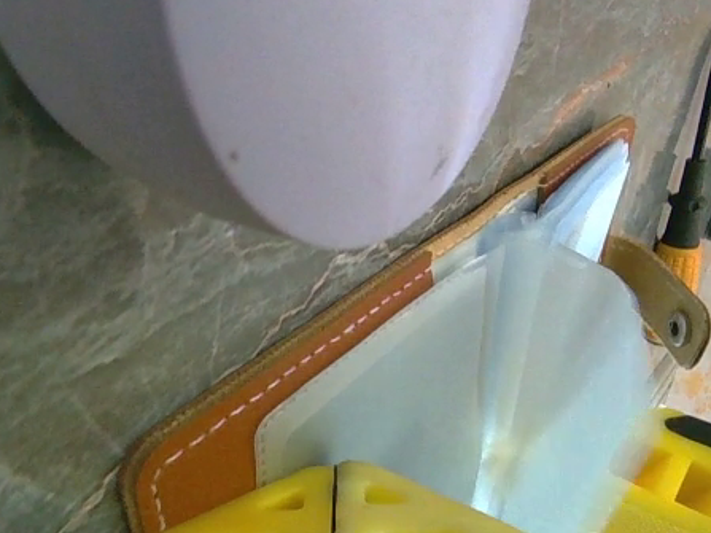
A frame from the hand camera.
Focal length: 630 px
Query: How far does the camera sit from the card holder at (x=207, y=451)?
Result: 7.1 cm
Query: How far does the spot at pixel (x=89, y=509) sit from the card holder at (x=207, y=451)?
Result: 1.4 cm
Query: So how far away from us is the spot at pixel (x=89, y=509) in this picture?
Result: 6.4 cm
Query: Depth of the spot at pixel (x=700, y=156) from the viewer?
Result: 28.9 cm
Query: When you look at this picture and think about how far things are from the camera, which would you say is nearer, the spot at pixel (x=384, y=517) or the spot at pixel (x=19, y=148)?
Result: the spot at pixel (x=19, y=148)
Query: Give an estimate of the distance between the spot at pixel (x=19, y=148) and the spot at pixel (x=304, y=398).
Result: 5.0 cm
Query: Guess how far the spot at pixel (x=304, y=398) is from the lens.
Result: 8.4 cm
